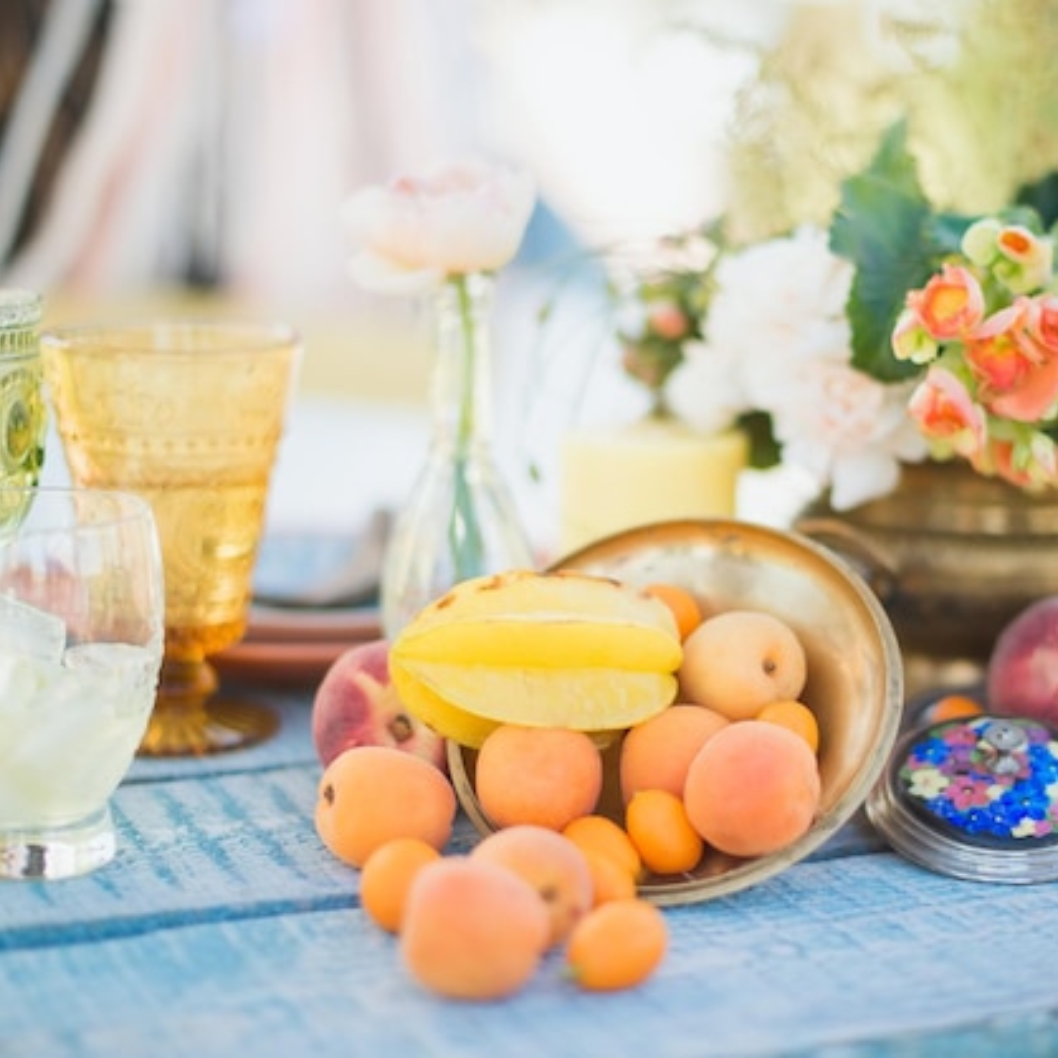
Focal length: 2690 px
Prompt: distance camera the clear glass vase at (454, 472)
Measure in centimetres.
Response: 117.0 cm

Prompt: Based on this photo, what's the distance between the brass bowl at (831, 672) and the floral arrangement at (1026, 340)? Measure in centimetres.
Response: 15.0 cm

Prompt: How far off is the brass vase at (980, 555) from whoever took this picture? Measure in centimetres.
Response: 114.4 cm

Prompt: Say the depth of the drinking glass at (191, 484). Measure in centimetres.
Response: 108.9 cm

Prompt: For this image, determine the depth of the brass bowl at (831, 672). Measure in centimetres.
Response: 103.0 cm

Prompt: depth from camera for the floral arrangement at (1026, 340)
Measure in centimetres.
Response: 104.7 cm

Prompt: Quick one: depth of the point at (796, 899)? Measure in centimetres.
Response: 97.3 cm

